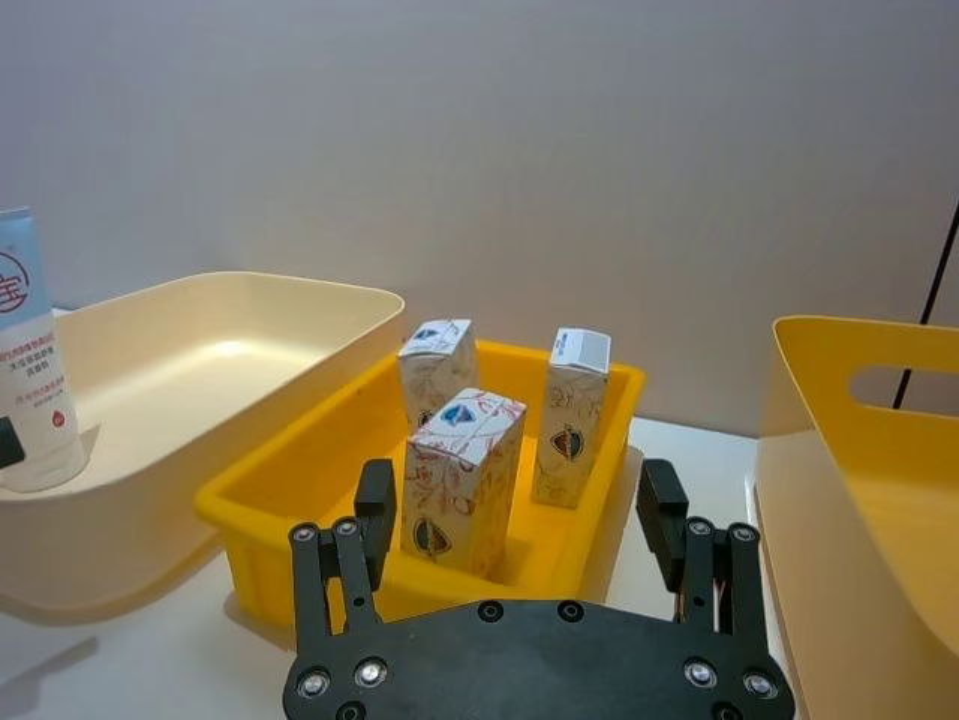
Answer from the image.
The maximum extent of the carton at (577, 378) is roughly 11.2 cm.
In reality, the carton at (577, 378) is 3.2 cm wide.
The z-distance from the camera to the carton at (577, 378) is 33.8 cm.
